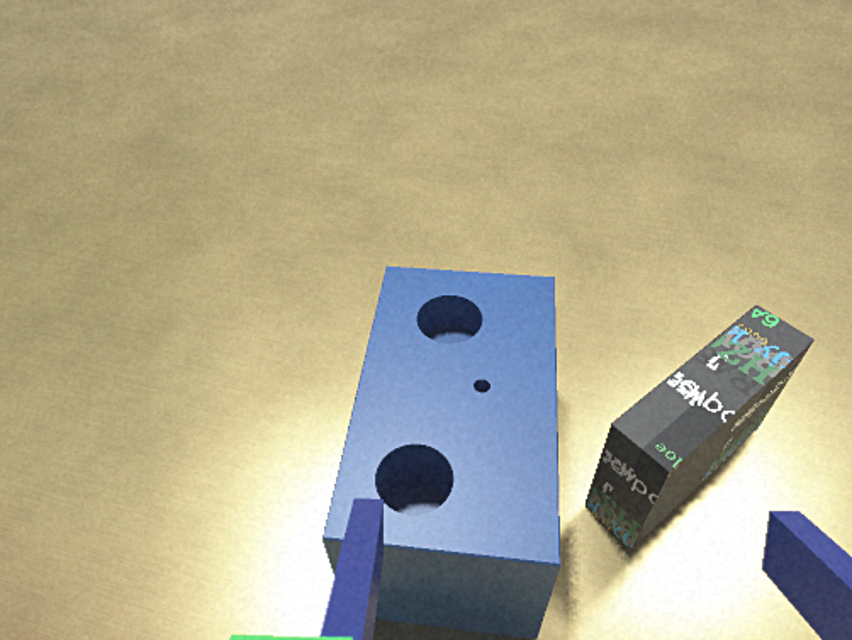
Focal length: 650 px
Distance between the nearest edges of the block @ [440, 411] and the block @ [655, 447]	1.8 centimeters
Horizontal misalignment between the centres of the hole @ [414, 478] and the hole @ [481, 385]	4.0 centimeters
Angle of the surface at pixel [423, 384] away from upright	90 deg
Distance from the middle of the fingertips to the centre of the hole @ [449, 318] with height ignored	10.2 centimeters
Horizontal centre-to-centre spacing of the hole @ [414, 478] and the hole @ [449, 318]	6.4 centimeters
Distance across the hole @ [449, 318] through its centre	2.4 centimeters
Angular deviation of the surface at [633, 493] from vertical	0 deg
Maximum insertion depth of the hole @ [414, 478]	2.3 centimeters
